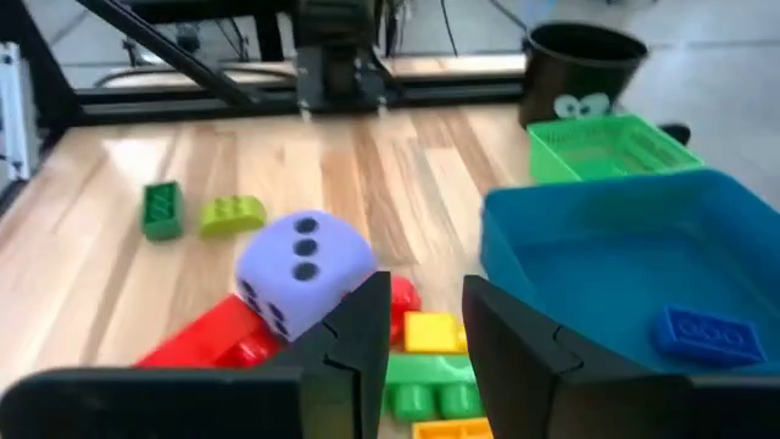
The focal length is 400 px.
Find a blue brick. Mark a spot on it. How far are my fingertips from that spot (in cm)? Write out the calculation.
Where the fingertips would meet: at (429, 289), depth ≈ 10.9 cm
Blue brick: at (706, 332), depth ≈ 30.7 cm
Ahead = object depth - fingertip depth = 30.7 - 10.9 = 19.8 cm
Right of the fingertips ≈ 23.6 cm
Down from the fingertips ≈ 6.7 cm
Total distance = √(ahead² + right² + down²) = √(19.8² + 23.6² + 6.7²) = 31.5 cm
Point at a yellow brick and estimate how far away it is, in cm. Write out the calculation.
Position in the image: (433, 332)
Edges: (434, 312), (434, 353)
Size in the image = 353 - 312 = 41 px
True size ≈ 3.0 cm
Distance from the camera = focal length × true size / size in the image = 400 × 3.0 / 41 = 29.3 cm
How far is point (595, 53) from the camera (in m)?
0.536
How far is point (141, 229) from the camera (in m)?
0.366
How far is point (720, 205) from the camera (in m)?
0.386
